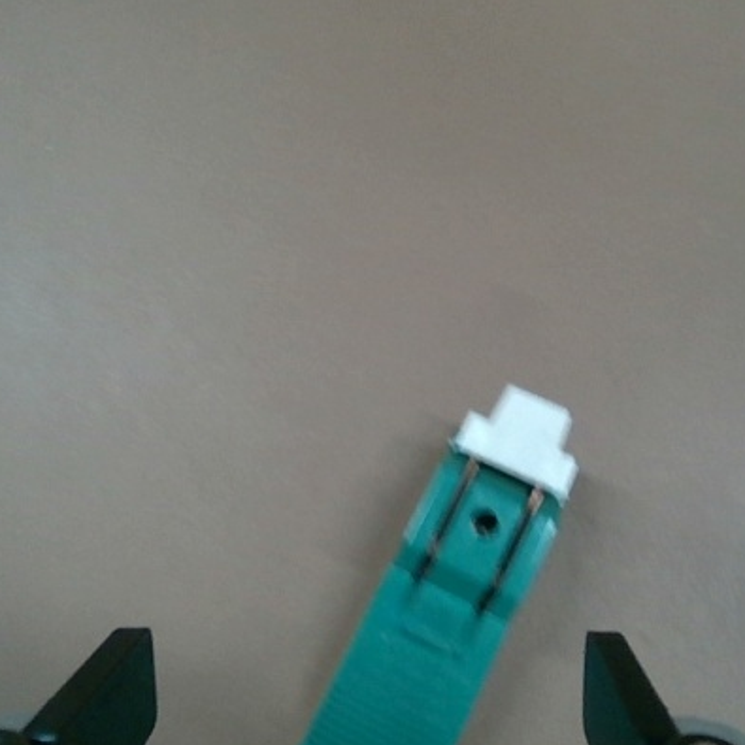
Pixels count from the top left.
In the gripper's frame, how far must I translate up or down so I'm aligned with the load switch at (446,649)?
Shift 2 cm down.

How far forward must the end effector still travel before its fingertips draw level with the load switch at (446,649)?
Around 6 cm forward.

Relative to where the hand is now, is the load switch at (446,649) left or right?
My answer: right.

